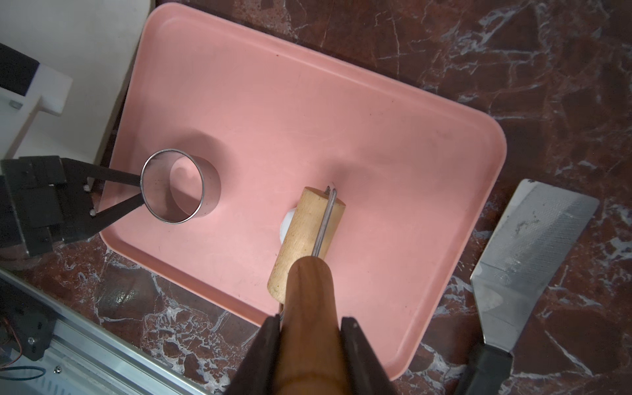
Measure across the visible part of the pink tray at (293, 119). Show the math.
True span: about 38.1 cm
Edges: (122, 118), (459, 254)
Span in pixels = sqrt((459 - 122)^2 + (254 - 118)^2) = 363 px
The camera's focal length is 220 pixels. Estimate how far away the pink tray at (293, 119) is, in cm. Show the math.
Distance = focal length * true span / span in pixels = 220 * 38.1 / 363 = 23.1 cm
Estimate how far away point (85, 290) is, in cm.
29.2
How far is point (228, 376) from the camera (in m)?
0.27
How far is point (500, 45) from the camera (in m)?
0.20
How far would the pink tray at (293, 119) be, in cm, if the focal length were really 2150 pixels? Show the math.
Distance = focal length * true span / span in pixels = 2150 * 38.1 / 363 = 225.7 cm
